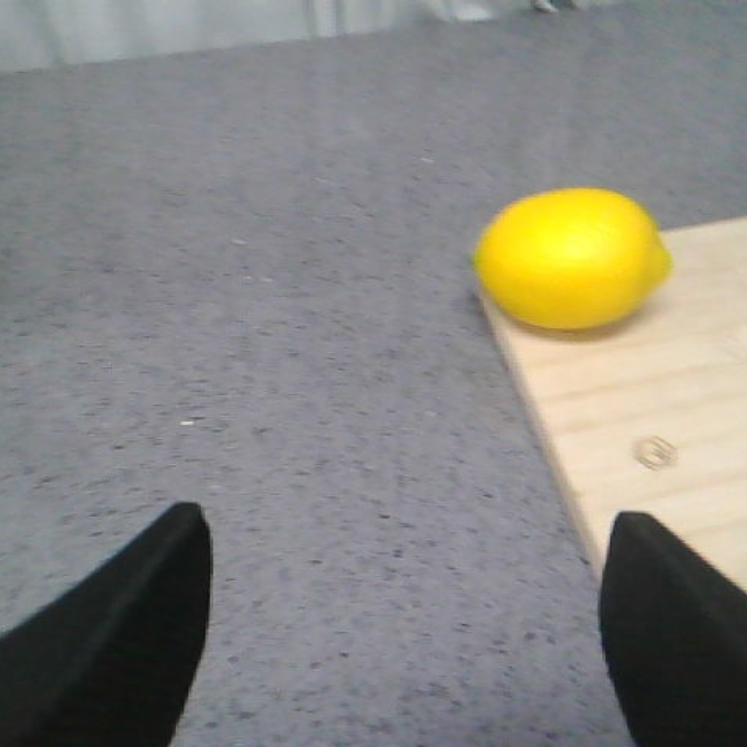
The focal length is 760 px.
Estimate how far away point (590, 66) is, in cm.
59.3
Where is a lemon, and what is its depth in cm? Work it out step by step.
Pixel: (573, 257)
Edge pixels: (480, 277), (660, 241)
Size in the image = √((660 − 480)² + (277 − 241)²) = 184 px
Actual size ≈ 8.2 cm
Distance from the camera = focal length × actual size / size in the image = 760 × 8.2 / 184 = 33.9 cm
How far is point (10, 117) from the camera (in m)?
0.55
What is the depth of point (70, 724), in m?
0.07
